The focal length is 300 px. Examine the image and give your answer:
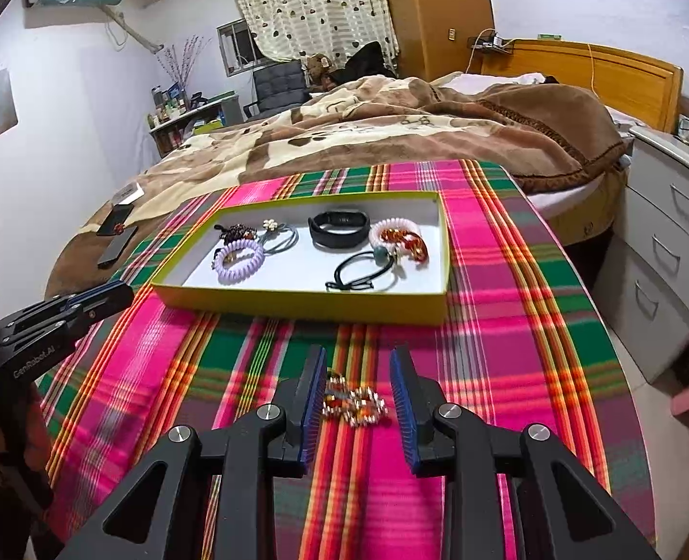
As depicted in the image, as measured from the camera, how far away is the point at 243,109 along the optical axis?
2.21 meters

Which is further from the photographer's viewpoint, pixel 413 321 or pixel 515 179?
pixel 515 179

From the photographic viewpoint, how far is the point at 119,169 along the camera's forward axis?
1595 millimetres

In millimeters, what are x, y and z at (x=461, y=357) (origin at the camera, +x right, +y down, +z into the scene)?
(77, 51, 181)

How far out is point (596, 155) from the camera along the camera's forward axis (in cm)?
47.6

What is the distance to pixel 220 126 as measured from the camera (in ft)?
6.66

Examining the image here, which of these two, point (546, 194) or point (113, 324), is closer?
point (113, 324)

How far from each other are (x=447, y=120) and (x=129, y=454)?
1.08 metres

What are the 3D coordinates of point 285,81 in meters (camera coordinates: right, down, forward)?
(-0.523, -1.684, 2.093)

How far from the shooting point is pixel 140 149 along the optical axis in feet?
5.96

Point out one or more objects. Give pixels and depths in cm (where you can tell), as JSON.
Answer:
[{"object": "purple coil tie", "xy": [239, 260]}, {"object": "beaded bracelet", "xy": [354, 402]}, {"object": "white coil tie", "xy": [393, 232]}, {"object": "yellow-walled tray", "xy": [305, 306], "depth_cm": 21.8}, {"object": "grey drawer cabinet", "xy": [671, 236]}, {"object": "black hair tie", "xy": [358, 273]}]

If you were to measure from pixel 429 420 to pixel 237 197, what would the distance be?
19.04 inches

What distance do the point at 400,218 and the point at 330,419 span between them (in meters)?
0.22

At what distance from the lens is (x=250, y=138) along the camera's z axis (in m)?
1.02

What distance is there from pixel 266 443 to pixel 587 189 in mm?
780

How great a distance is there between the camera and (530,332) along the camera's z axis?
0.593ft

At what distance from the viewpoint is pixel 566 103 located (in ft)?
1.74

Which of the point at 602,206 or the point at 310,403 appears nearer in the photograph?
the point at 310,403
